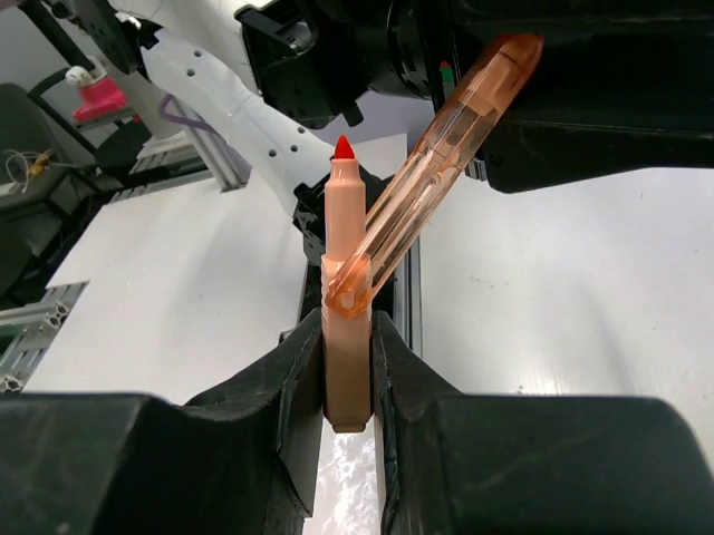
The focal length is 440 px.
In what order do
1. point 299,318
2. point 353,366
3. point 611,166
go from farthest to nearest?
point 299,318
point 353,366
point 611,166

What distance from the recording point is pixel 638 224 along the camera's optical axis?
44.8cm

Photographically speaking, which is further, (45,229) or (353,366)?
(45,229)

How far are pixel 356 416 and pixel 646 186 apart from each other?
0.495 metres

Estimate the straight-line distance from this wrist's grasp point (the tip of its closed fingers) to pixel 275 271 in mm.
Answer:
433

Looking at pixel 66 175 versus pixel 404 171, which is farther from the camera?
pixel 66 175

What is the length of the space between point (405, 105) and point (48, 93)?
1.536 m

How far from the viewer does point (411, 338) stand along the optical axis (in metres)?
0.439

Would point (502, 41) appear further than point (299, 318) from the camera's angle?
No

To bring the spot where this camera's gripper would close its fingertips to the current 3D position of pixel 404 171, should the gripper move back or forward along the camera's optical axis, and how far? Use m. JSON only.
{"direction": "back", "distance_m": 0.041}

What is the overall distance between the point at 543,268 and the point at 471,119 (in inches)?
14.91

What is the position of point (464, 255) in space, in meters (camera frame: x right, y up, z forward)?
(0.109, 0.010, 0.490)

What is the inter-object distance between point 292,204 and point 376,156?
30.6 cm

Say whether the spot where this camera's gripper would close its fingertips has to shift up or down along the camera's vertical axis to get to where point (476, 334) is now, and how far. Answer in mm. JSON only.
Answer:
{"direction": "down", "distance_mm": 48}

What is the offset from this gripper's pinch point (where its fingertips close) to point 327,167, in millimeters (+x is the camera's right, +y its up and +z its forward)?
(-29, 105, 239)

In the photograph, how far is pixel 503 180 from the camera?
4.89 inches

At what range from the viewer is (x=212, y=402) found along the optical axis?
7.2cm

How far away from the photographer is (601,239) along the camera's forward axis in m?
0.450

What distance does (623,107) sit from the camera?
0.092m

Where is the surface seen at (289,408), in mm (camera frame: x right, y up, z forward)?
(-13, -24, 72)

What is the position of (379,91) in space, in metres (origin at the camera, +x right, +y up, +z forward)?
(0.007, 0.090, 0.228)

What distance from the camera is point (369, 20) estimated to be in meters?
0.195

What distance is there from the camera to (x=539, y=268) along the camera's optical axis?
44.9 cm

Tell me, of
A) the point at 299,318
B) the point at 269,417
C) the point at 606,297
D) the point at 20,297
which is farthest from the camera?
the point at 20,297

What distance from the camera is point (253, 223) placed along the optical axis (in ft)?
2.130

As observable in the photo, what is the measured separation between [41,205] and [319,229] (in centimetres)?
245.8

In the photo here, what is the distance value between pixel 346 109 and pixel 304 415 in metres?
0.193
